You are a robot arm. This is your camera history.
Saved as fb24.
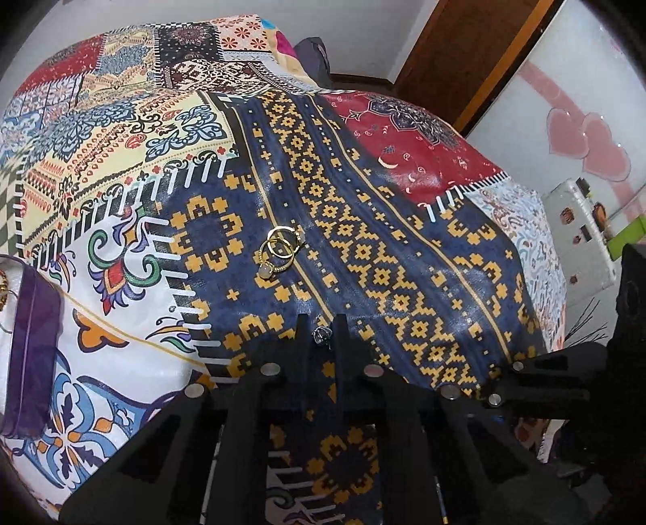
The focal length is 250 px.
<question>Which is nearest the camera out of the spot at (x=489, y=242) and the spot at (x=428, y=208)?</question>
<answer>The spot at (x=489, y=242)</answer>
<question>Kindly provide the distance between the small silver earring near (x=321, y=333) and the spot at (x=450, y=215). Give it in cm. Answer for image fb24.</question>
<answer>About 11.2 centimeters</answer>
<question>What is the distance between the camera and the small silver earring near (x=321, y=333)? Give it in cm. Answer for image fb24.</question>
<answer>About 12.4 centimeters</answer>
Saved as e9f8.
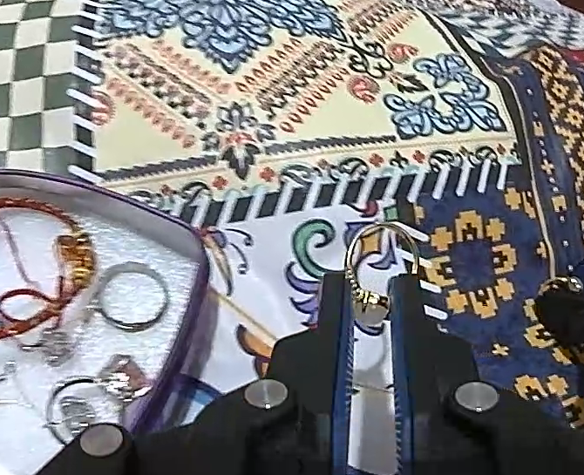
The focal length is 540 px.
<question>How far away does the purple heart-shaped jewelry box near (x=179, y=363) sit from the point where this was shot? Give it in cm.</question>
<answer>About 14.0 centimeters</answer>
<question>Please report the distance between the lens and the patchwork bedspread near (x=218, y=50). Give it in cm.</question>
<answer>About 20.6 centimeters</answer>
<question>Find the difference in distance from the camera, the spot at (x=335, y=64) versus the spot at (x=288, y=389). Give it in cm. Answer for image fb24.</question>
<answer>About 129.9 centimeters</answer>
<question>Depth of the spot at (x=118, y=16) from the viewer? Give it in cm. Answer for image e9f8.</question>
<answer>About 20.6 centimeters</answer>
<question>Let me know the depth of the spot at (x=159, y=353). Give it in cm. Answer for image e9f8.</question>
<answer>About 14.0 centimeters</answer>
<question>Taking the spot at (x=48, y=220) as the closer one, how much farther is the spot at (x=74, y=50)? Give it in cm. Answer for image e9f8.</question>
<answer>About 3.9 centimeters</answer>
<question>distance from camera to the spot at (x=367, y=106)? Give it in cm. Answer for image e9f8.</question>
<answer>About 20.8 centimeters</answer>
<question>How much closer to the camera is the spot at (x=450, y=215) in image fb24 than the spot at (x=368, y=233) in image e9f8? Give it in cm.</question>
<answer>4.4 centimeters</answer>
